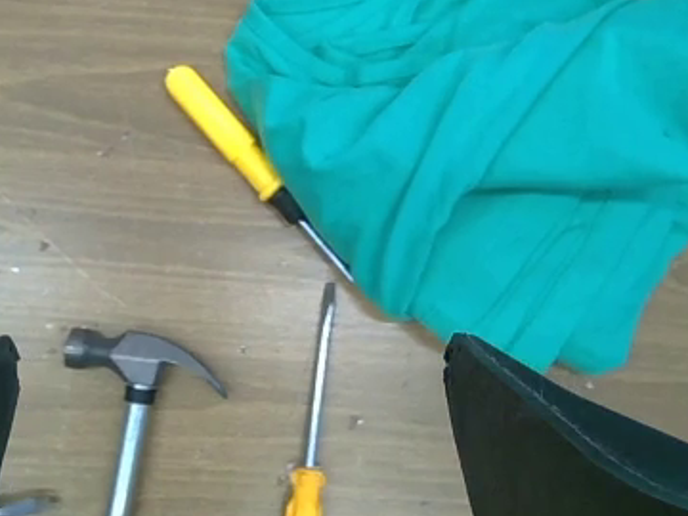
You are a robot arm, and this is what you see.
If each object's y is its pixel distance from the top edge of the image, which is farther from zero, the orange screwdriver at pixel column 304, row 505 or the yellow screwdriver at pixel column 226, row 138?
The orange screwdriver
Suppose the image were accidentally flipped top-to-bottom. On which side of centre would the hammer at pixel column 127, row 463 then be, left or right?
Left
